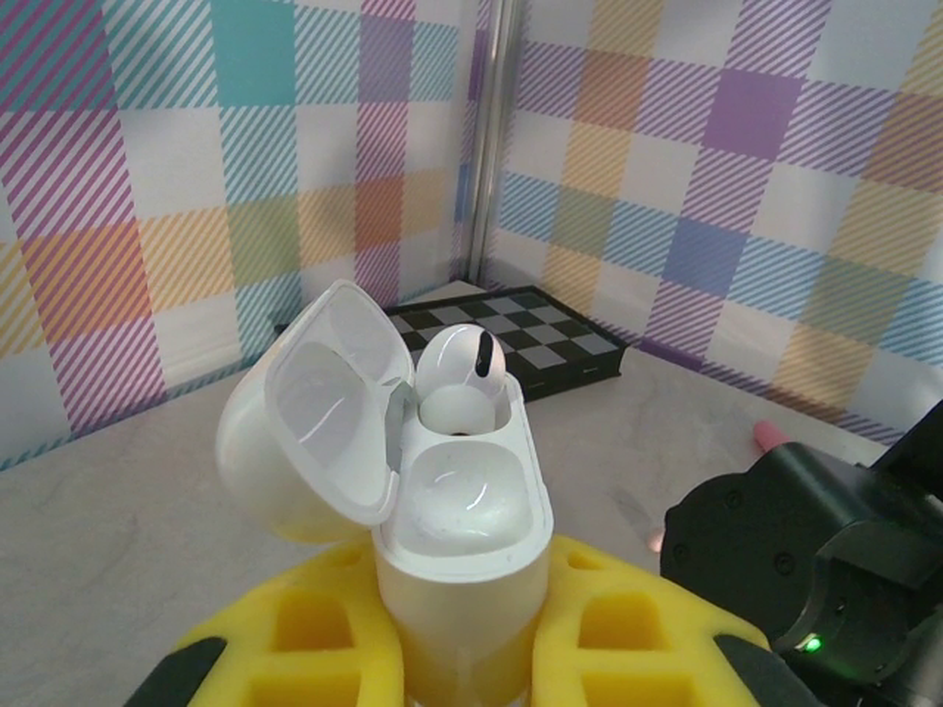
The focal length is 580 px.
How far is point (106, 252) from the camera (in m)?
0.478
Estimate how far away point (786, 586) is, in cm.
16.6
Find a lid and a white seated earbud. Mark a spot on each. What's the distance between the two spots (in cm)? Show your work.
Lid: pixel (339, 376), depth ≈ 7.7 cm
White seated earbud: pixel (460, 371), depth ≈ 8.7 cm
Offset in the image plane ≈ 1.6 cm
Depth offset = 8.7 - 7.7 = 1.0 cm
Distance = √(offset in the image plane² + depth offset²) = √(1.6² + 1.0²) = 1.9 cm
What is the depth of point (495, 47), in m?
0.787
